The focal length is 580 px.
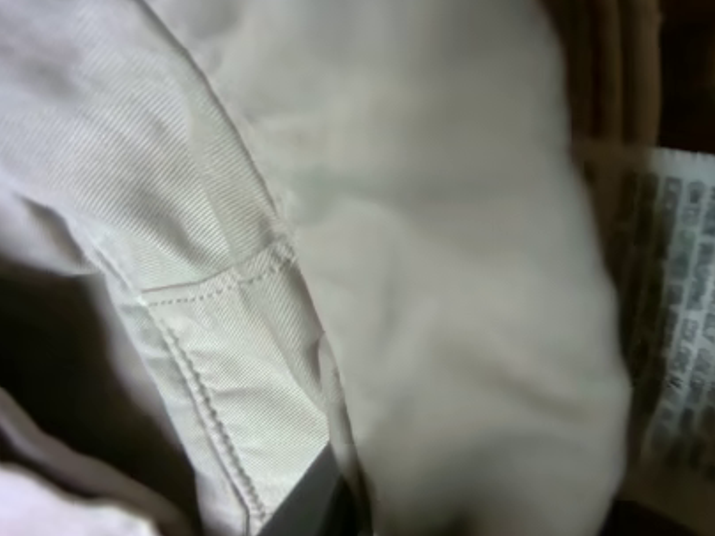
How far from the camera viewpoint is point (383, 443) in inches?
3.08

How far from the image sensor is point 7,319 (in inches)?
7.50

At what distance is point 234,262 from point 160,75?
0.135 ft

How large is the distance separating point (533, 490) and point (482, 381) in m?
0.01

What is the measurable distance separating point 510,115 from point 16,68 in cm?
11.6

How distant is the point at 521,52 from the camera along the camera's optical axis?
2.98 inches

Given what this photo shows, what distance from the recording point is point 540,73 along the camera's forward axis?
7.6cm

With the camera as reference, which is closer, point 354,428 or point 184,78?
point 354,428

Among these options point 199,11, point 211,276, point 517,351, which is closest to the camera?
point 517,351

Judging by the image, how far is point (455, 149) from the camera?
0.08 metres

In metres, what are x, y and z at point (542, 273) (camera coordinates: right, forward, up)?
(0.025, 0.075, -0.001)

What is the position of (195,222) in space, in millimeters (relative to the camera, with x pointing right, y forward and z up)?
(-35, 127, 10)

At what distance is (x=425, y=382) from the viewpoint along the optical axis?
78 millimetres

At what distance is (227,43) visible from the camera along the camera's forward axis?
0.11m

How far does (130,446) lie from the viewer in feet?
0.60

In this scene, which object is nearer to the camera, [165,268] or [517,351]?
[517,351]

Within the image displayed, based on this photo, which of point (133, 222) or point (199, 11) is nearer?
point (199, 11)

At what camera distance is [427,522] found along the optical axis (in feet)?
0.24

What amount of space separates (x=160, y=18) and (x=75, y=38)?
0.02 m

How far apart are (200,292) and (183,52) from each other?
51mm

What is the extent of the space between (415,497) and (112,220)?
9.6cm

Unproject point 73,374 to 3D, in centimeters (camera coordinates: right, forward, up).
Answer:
(-8.8, 18.8, -3.3)

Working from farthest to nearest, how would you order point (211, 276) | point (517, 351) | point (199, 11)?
point (211, 276) → point (199, 11) → point (517, 351)
